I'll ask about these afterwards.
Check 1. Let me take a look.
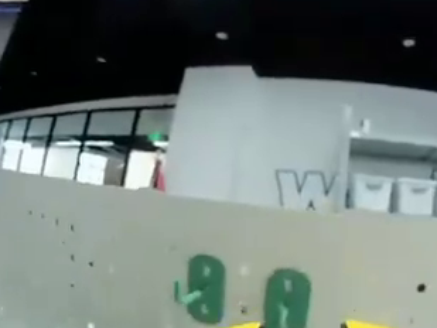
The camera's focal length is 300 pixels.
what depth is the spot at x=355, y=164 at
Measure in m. 2.4
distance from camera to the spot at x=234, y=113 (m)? 2.9
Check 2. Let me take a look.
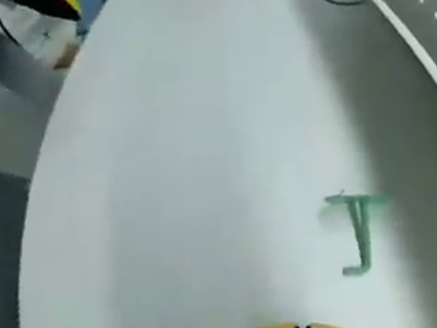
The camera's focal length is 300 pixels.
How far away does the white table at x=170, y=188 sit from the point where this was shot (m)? 0.2
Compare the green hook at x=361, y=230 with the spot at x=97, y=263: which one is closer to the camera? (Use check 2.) green hook at x=361, y=230
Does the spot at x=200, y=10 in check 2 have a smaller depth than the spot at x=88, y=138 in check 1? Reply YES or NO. YES
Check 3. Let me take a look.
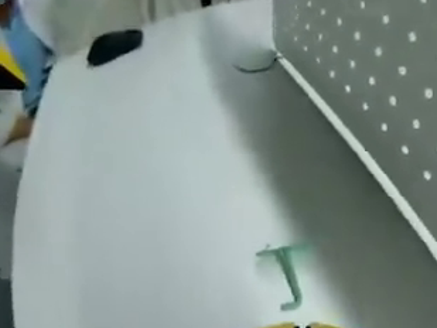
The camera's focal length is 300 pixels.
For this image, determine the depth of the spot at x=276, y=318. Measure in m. 0.2
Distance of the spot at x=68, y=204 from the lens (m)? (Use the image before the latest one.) 0.2
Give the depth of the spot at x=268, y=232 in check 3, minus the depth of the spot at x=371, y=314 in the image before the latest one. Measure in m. 0.1
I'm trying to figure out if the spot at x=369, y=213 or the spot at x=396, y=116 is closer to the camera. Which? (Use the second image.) spot at x=369, y=213
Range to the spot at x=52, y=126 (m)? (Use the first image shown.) 4.8
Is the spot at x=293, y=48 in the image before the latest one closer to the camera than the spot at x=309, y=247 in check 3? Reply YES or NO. NO
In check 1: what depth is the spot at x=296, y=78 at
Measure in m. 2.9
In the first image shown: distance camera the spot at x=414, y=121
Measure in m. 2.3
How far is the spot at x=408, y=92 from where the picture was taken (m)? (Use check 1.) 2.4
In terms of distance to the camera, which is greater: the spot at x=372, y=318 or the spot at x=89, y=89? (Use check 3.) spot at x=89, y=89
